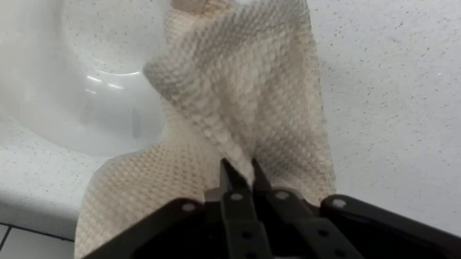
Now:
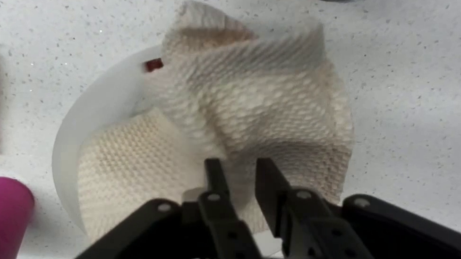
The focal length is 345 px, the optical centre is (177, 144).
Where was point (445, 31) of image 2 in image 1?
[324, 2]
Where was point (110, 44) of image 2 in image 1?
out of view
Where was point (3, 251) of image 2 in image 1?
out of view
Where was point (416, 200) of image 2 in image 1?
hidden
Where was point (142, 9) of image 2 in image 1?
out of view
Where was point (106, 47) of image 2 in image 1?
out of view
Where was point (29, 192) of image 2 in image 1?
out of view
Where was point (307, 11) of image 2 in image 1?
out of view
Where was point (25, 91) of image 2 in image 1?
out of view
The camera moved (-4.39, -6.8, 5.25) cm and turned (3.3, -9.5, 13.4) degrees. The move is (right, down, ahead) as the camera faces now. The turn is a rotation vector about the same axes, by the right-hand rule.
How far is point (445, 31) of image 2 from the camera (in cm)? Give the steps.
In image 1: (324, 2)
Lens distortion: small
Without the rotation = (324, 2) rotated by (-3.3, 9.5, -13.4) degrees = (354, -24)
Shift in x = 354 − 445 = -91 px
Pixels from centre = 354 − 177 = 177 px
Depth = (focal length × move right − pixels from centre × move ahead) ÷ shift = (345 × (-4.39) − 177 × 5.25) ÷ (-91) = (-1514.55 − 929.25) ÷ (-91) = -2443.8 ÷ (-91) = 26.9 cm
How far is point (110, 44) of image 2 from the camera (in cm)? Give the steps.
In image 1: out of view, so can't triangulate
Estimated depth ≈ 27.5 cm
